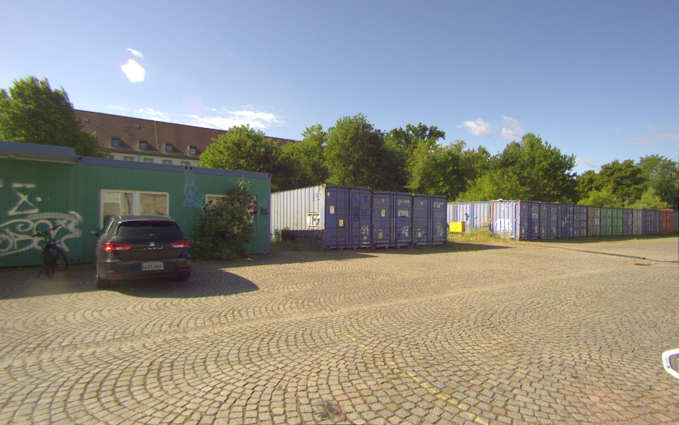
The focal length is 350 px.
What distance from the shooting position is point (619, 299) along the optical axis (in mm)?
6526

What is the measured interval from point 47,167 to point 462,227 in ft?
74.2

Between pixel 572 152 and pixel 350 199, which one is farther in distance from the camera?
pixel 572 152

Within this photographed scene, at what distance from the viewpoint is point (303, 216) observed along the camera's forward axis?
15895 mm

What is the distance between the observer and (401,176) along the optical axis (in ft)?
137

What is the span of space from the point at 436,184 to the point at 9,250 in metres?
48.2

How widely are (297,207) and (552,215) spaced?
63.6 feet

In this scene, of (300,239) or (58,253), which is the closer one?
(58,253)

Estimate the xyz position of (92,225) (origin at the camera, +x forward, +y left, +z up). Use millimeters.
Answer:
(10209, 7328, -279)

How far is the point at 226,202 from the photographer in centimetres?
1200

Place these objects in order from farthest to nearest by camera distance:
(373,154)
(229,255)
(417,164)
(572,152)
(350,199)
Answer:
(572,152), (417,164), (373,154), (350,199), (229,255)

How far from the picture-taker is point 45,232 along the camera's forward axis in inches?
330

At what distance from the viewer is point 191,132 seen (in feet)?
230

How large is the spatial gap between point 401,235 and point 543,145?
59.5m

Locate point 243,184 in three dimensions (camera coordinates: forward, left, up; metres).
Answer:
(12.70, 3.59, 1.08)

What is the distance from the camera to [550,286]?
7.84 m

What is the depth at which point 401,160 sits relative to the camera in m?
44.1

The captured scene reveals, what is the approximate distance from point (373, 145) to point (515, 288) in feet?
111

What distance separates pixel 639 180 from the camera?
7178cm

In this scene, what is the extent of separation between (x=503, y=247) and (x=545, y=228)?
10685 millimetres

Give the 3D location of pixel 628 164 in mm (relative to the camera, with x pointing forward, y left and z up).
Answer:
(73576, -60545, 10355)

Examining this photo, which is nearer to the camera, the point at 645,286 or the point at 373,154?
the point at 645,286

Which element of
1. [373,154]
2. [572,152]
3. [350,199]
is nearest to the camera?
[350,199]
